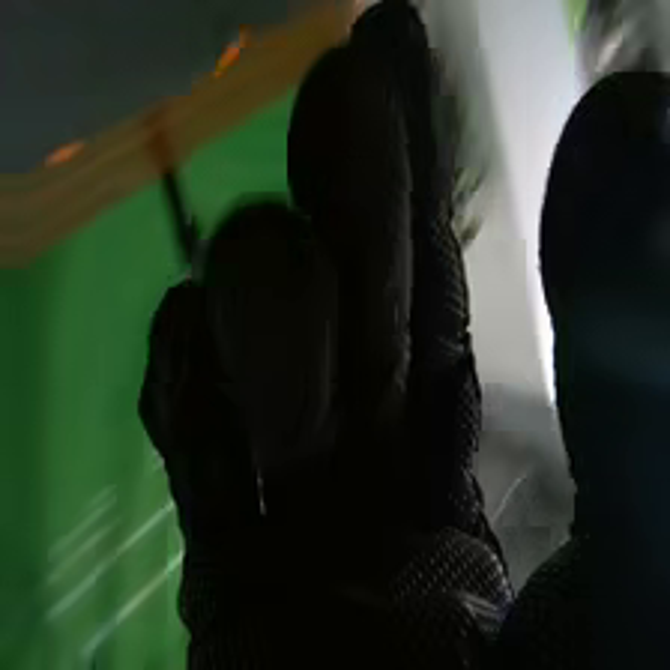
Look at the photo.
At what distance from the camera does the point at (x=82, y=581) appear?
about 111.1 centimetres

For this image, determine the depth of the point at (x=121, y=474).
about 115.8 centimetres

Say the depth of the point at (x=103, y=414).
about 114.3 centimetres

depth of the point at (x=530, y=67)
about 221.1 centimetres

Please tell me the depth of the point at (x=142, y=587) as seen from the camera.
about 117.5 centimetres

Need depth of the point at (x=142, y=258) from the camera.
about 119.2 centimetres

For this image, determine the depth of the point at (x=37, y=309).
about 108.4 centimetres

